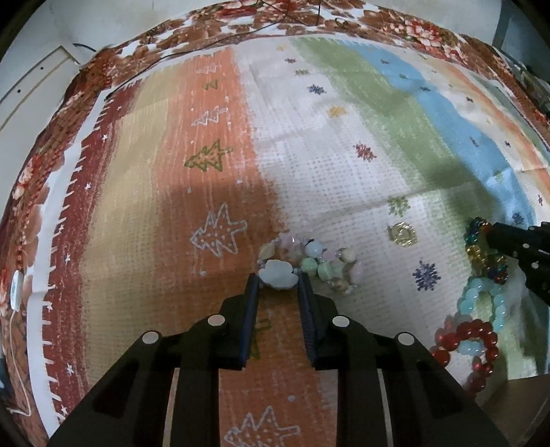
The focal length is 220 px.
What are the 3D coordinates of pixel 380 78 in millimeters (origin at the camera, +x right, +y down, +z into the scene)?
(158, -221, 246)

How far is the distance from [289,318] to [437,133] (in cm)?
25.6

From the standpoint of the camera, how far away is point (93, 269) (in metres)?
0.134

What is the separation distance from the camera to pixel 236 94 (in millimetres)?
222

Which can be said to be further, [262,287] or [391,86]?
[391,86]

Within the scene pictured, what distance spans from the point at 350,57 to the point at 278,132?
0.264 metres

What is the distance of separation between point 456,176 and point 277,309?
210mm

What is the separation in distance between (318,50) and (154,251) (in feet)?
1.316

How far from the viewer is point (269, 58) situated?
275mm

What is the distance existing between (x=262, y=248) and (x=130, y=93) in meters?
0.387

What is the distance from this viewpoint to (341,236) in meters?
0.137

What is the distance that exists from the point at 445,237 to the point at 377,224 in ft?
0.210

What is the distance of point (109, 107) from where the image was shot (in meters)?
0.264

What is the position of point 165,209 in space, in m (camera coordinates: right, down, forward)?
(-0.086, -0.011, 0.155)

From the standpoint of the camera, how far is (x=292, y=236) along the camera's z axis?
138 millimetres

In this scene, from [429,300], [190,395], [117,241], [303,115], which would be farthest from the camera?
[303,115]

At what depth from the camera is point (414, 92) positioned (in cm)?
22.9

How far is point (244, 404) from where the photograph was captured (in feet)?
0.296

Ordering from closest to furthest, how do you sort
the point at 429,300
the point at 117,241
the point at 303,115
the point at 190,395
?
the point at 190,395 → the point at 429,300 → the point at 117,241 → the point at 303,115

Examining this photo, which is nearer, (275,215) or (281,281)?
(281,281)

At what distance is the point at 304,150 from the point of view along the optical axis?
17.3 centimetres

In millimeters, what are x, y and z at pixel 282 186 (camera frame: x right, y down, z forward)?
(5, -27, 156)
